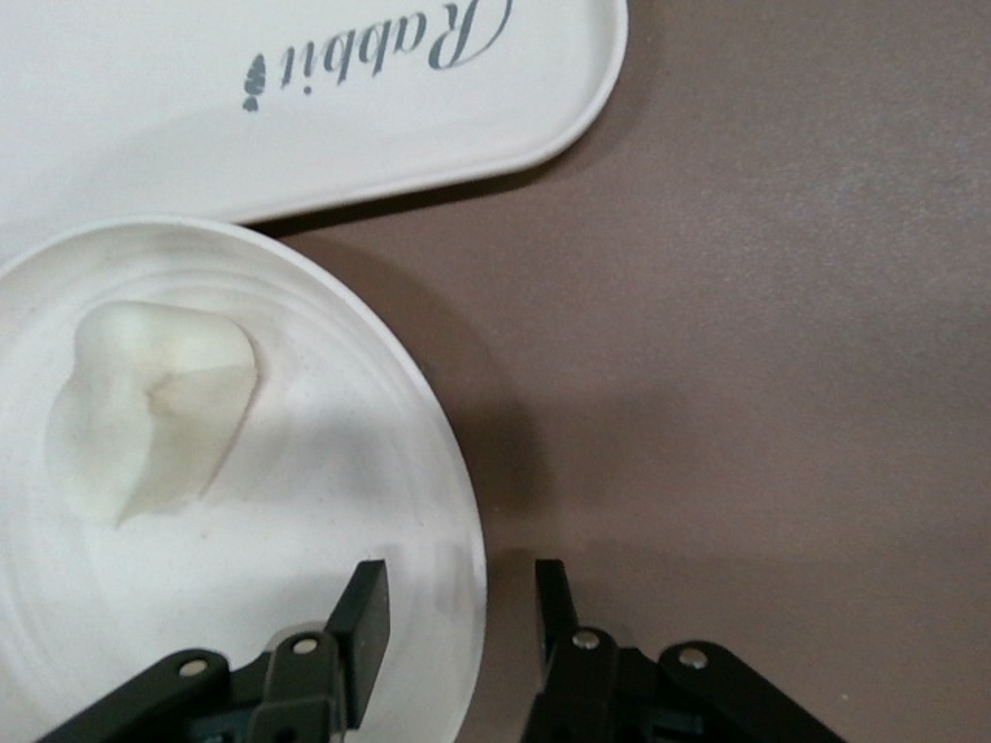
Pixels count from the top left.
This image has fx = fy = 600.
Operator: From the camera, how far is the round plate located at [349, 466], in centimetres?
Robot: 18.3 centimetres.
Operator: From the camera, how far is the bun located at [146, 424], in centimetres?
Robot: 17.7 centimetres.
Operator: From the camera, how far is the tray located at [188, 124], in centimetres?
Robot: 18.9 centimetres.
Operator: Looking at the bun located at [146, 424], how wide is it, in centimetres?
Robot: The bun located at [146, 424]: about 5.8 centimetres.
